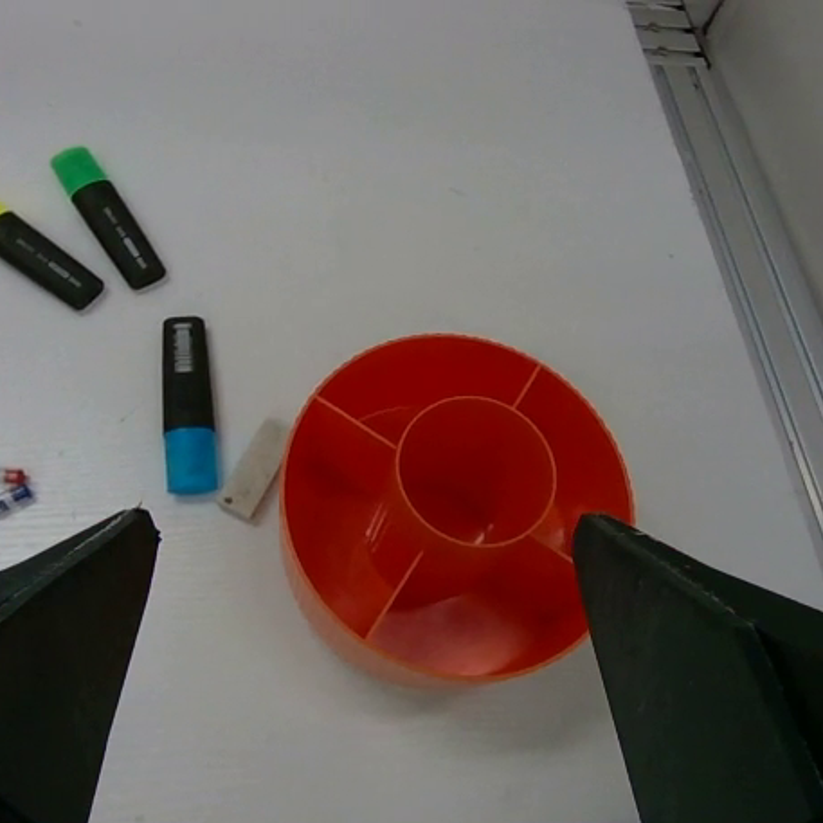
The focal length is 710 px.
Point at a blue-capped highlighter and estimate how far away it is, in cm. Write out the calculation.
Location: (188, 391)
Endpoints: (164, 407), (213, 404)
Span in the image = sqrt((213 - 164)^2 + (407 - 404)^2) = 49 px
True span: about 2.5 cm
Depth = focal length * true span / span in the image = 710 * 2.5 / 49 = 36.2 cm
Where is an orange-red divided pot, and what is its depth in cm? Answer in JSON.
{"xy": [447, 460], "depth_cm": 32.4}
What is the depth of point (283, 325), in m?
0.42
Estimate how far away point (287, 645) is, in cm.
34.6
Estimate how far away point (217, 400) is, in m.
0.39
